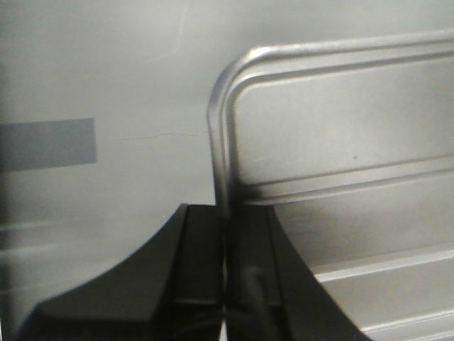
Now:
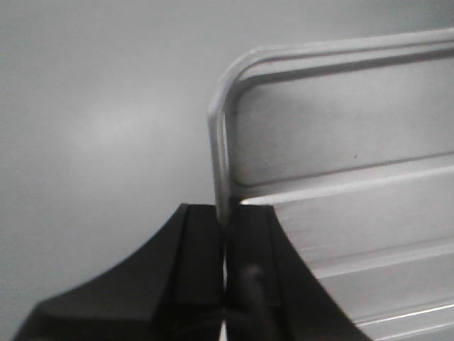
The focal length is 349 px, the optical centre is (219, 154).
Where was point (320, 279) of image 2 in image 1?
[322, 282]
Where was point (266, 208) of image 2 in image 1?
[266, 209]
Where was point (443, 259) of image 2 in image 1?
[446, 262]
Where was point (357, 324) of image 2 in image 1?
[361, 327]
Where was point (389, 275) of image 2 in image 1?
[392, 277]
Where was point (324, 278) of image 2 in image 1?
[326, 281]
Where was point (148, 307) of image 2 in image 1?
on the gripper
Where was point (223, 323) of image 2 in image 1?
on the gripper
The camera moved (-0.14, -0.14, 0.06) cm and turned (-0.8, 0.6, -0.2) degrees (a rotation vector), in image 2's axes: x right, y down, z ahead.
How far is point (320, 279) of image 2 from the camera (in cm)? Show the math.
Same point in image 1: (322, 282)
Lens distortion: small
Corrected for the turn = (322, 282) rotated by (0.8, -0.6, 0.2) degrees = (317, 276)
Shift in x = 317 − 320 = -3 px, too small to triangulate
Depth by eye ≈ 17.6 cm
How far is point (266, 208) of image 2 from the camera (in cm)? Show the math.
Same point in image 1: (266, 209)
Lens distortion: small
Corrected for the turn = (266, 209) rotated by (0.8, -0.6, 0.2) degrees = (262, 204)
Shift in x = 262 − 266 = -4 px, too small to triangulate
Depth by eye ≈ 11.7 cm
